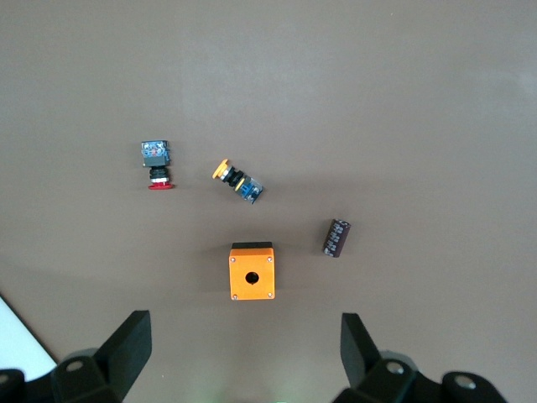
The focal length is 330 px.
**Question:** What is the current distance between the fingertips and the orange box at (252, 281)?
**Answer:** around 38.1 cm

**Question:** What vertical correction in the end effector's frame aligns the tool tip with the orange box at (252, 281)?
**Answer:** down 11.3 cm

